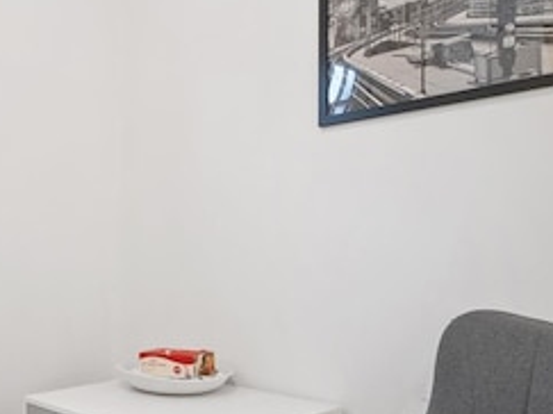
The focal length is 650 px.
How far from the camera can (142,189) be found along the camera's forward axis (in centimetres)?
237

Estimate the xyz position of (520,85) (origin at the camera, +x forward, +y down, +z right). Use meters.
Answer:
(1.69, -0.26, 0.52)

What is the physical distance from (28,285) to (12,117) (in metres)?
0.57

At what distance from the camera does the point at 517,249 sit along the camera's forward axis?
65.6 inches

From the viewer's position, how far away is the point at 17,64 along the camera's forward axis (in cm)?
207

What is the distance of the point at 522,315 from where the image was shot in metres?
1.62

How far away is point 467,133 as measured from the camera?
1.75m

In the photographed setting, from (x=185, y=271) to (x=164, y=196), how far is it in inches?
11.3

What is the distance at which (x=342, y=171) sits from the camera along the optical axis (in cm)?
192

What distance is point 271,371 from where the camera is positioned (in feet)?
6.54

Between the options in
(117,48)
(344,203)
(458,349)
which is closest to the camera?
(458,349)

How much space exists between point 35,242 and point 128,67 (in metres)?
0.79

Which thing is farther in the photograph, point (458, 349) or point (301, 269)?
point (301, 269)

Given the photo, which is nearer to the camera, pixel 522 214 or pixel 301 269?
pixel 522 214

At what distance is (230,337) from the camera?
2.09 metres

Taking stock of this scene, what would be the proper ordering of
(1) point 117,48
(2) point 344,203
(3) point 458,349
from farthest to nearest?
(1) point 117,48 > (2) point 344,203 > (3) point 458,349

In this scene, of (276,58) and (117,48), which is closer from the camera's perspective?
(276,58)

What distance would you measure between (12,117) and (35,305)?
641 mm

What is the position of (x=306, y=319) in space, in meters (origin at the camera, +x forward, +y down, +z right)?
(1.94, 0.33, 0.07)

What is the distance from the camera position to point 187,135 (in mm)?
2259

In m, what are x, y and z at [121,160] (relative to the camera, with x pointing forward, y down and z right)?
(2.45, -0.18, -0.60)

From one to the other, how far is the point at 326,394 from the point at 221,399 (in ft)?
0.96

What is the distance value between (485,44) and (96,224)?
134cm
